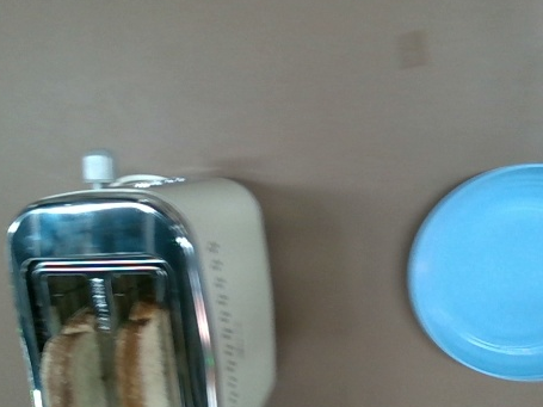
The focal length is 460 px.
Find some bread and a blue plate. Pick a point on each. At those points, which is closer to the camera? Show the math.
Bread: at (144, 362), depth ≈ 29.7 cm
Blue plate: at (531, 264), depth ≈ 41.7 cm
Depths: 29.7 < 41.7
Closer: bread
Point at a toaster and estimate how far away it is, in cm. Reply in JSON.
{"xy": [176, 245], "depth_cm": 30.2}
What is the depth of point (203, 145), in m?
0.470
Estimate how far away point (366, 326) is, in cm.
47.5
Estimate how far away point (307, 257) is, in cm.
47.2
